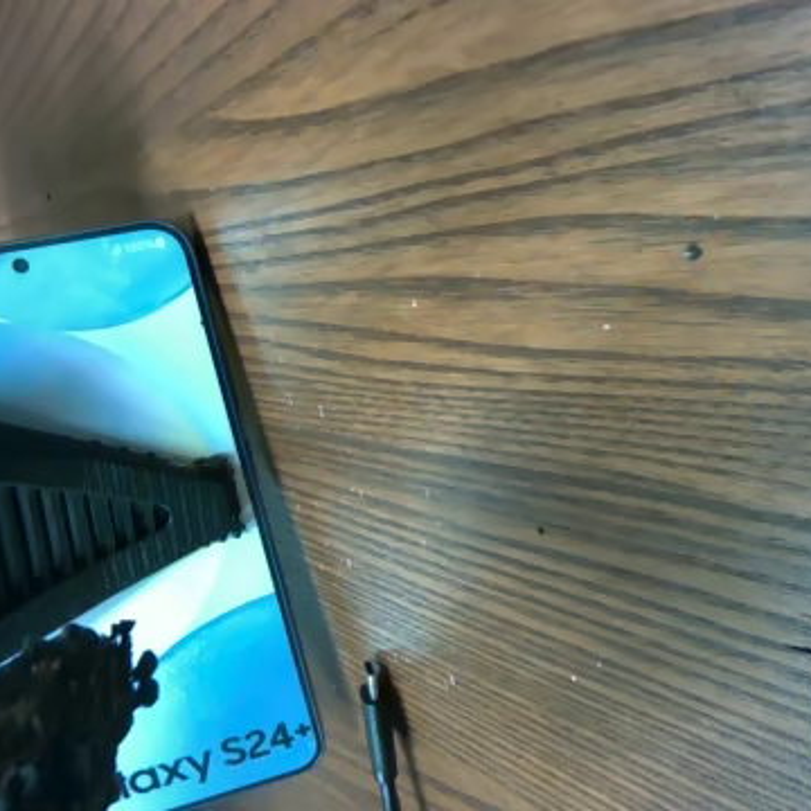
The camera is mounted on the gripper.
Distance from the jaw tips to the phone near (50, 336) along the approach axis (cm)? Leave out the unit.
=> 8.7
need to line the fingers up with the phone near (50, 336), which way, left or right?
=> left
